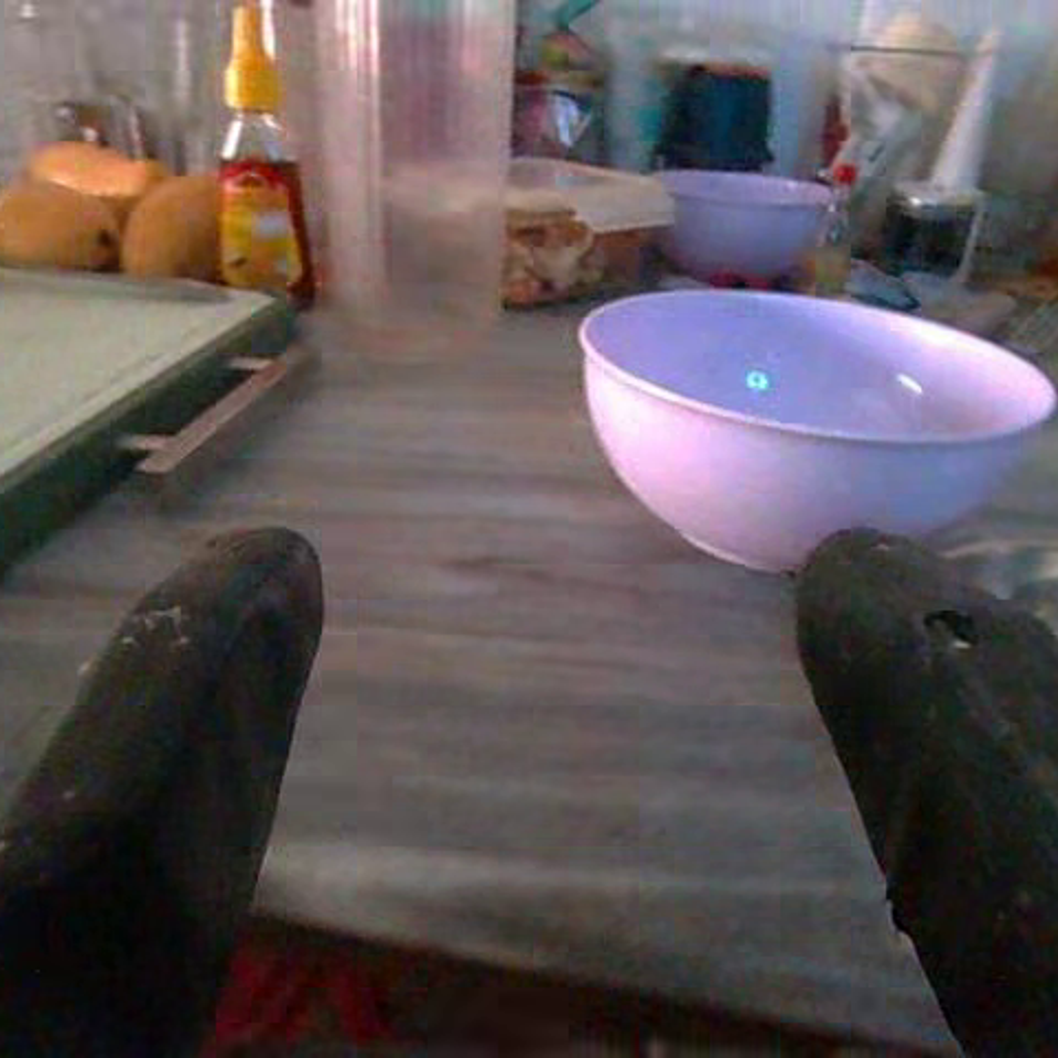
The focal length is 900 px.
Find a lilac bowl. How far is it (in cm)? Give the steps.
Pixel: (834, 446)
Opposite edges: (594, 423), (1025, 443)
Size in pixels = √((1025 − 594)² + (443 − 423)²) = 431 px
Actual size ≈ 11.7 cm
Depth = focal length × actual size / size in pixels = 900 × 11.7 / 431 = 24.4 cm
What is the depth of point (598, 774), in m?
0.197
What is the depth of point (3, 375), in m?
0.335
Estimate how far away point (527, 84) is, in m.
0.630
